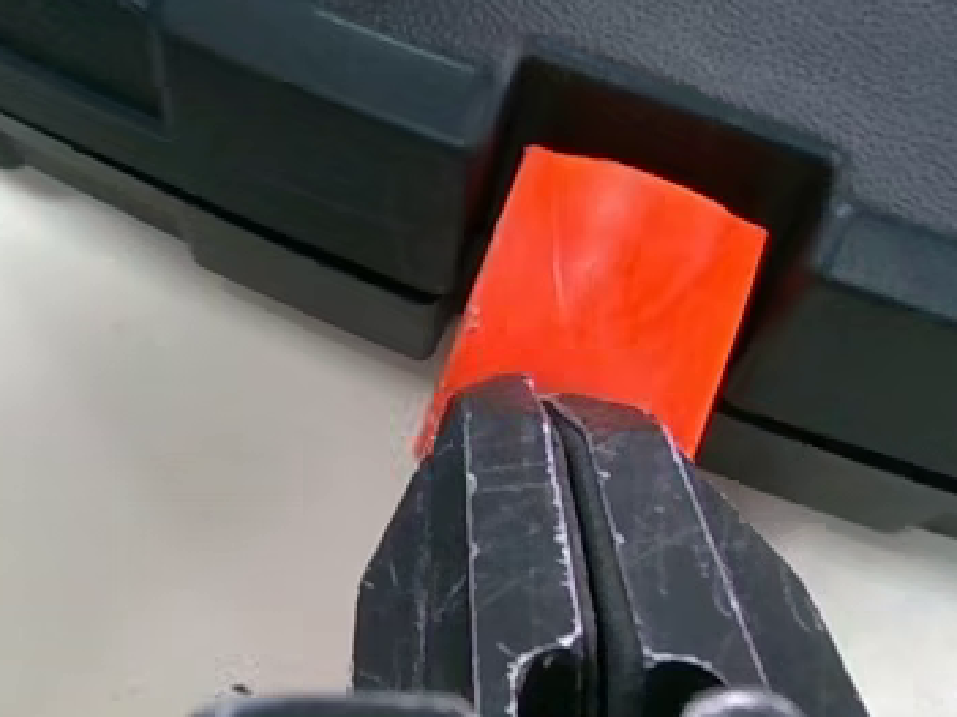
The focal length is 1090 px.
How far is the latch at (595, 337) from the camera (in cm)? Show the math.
Physical size ~ 2.6 cm
Edges: (471, 291), (719, 384)
Size in pixels = sqrt((719 - 471)**2 + (384 - 291)**2) = 265 px
Depth = focal length * physical size / size in pixels = 1090 * 2.6 / 265 = 10.7 cm
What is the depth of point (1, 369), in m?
0.149
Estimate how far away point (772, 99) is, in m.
0.111
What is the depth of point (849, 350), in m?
0.113
